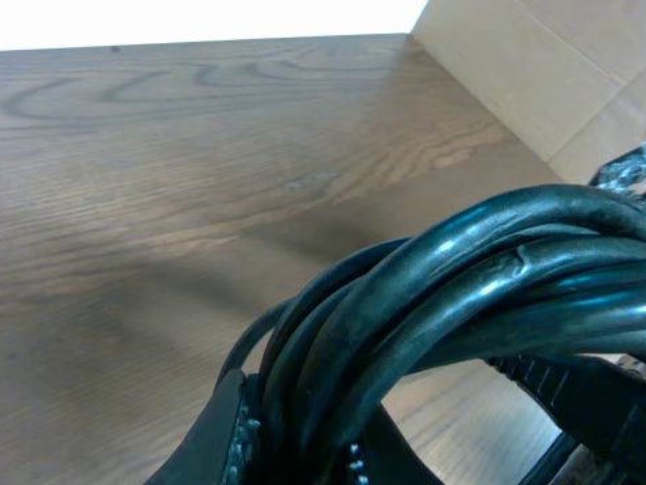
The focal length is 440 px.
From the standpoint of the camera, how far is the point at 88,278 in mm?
389

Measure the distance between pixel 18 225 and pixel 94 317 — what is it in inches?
4.74

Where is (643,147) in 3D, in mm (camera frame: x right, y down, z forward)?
(103, -31, 145)

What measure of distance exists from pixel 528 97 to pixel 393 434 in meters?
0.918

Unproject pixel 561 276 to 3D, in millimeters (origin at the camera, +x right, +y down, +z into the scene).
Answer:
(38, 5, 71)

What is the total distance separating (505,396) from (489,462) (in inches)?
3.19

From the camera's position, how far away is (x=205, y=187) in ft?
1.652

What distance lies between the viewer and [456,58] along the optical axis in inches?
36.38

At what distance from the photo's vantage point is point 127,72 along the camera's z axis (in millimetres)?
570

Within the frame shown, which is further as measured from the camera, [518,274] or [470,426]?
[470,426]

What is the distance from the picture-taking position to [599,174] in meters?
0.145

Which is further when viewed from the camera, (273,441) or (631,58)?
(631,58)

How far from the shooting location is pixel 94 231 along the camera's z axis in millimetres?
418

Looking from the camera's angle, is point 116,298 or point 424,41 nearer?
point 116,298

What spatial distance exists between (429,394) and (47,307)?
1.223 feet

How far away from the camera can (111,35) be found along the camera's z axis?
22.89 inches

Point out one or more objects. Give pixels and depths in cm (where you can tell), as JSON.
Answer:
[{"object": "cardboard wall", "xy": [565, 68], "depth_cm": 78.8}, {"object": "cords", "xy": [471, 288]}]

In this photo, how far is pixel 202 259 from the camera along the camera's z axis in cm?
44.6
